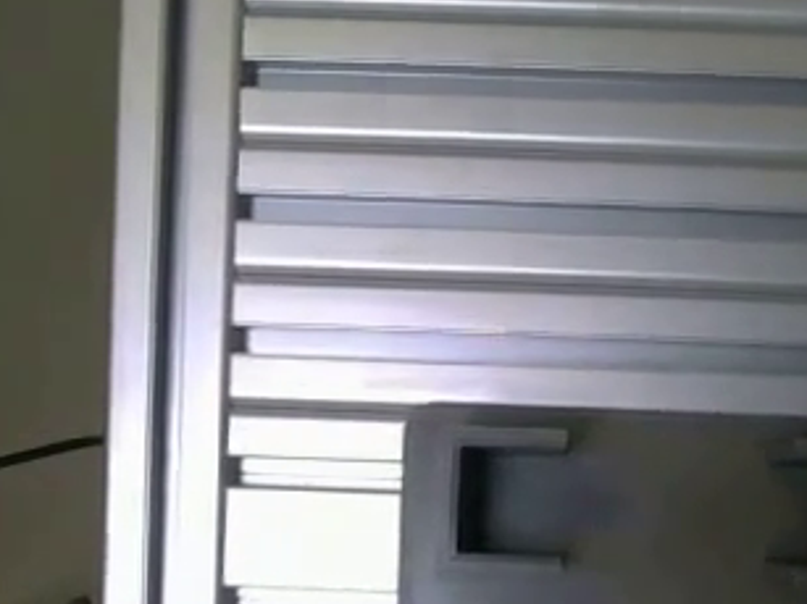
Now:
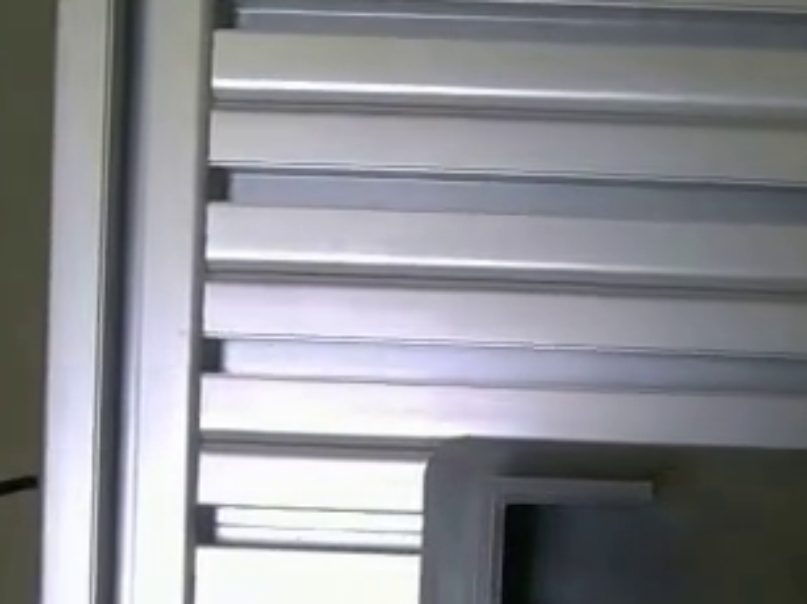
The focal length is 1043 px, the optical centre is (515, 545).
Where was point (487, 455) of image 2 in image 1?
[449, 413]
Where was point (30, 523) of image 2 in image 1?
[48, 507]
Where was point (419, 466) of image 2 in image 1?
[399, 424]
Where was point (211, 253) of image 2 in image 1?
[239, 260]
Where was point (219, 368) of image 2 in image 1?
[245, 350]
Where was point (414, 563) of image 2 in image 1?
[395, 501]
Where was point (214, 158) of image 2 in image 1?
[241, 186]
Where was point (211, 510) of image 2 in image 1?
[238, 460]
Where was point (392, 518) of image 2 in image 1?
[379, 466]
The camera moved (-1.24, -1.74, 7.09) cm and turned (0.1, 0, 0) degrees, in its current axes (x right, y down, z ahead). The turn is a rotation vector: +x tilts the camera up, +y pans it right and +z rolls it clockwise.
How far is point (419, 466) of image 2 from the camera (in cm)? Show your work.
In image 1: (399, 424)
Lens distortion: small
With the camera's turn undone = (399, 424) rotated by (-0.1, 0, 0) degrees = (399, 426)
Disparity in y = 426 - 466 = -40 px
Pixels from centre = 426 - 545 = -119 px
Depth = (focal length * move down - pixels from centre * move ahead) / disparity = (1043 * (-1.74) - (-119) * 7.09) / (-40) = (-1814.82 - (-843.71)) / (-40) = -971.11 / (-40) = 24.3 cm
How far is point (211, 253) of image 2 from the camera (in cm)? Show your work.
In image 1: (239, 260)
Lens distortion: small
With the camera's turn undone = (239, 260) rotated by (-0.1, 0, 0) degrees = (239, 262)
Disparity in x = 239 - 211 = 28 px
Pixels from centre = 239 - 515 = -276 px
Depth = (focal length * move right - pixels from centre * move ahead) / disparity = (1043 * (-1.24) - (-276) * 7.09) / 28 = (-1293.32 - (-1956.84)) / 28 = 663.52 / 28 = 23.7 cm
